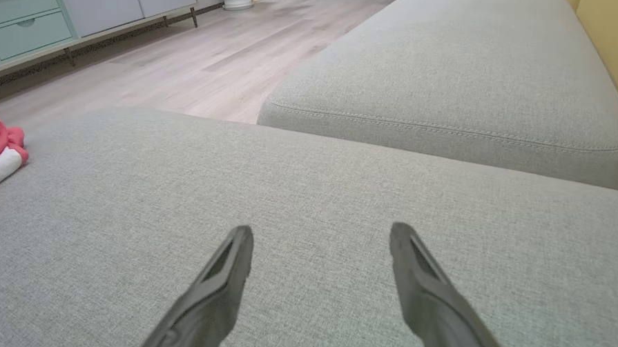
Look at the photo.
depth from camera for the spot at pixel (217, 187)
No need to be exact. 30 cm
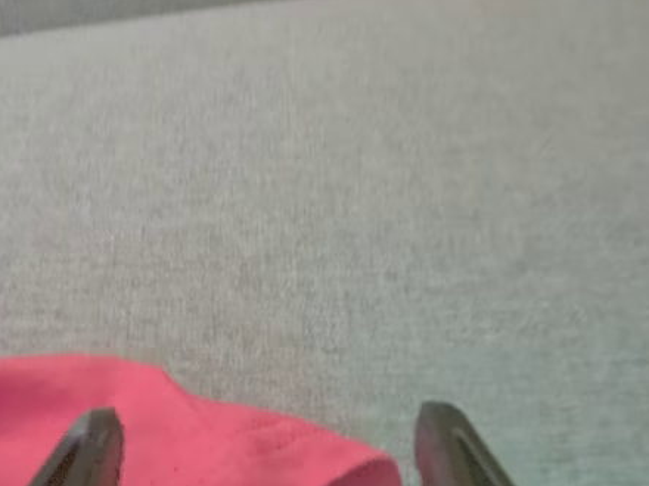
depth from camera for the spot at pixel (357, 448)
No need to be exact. 12 cm
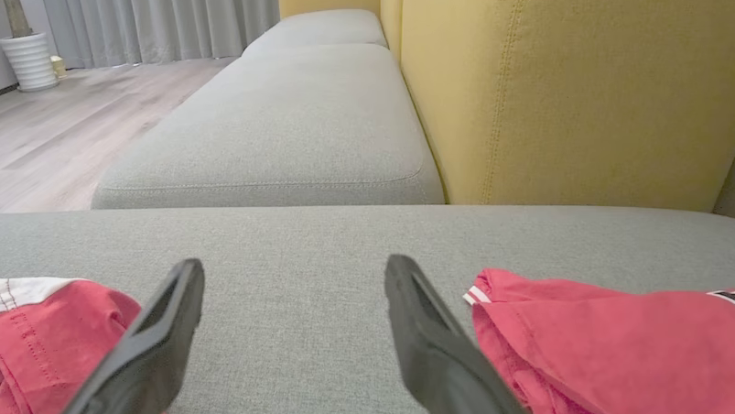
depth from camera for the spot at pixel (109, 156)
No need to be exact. 173 cm
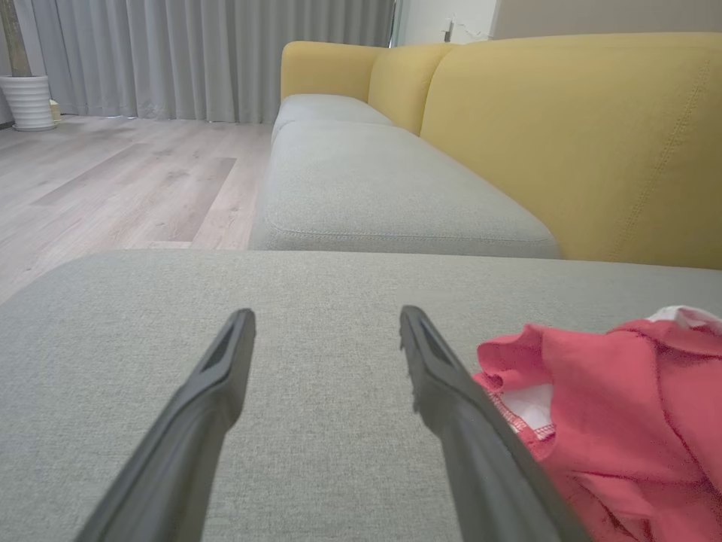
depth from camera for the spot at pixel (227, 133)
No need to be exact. 296 cm
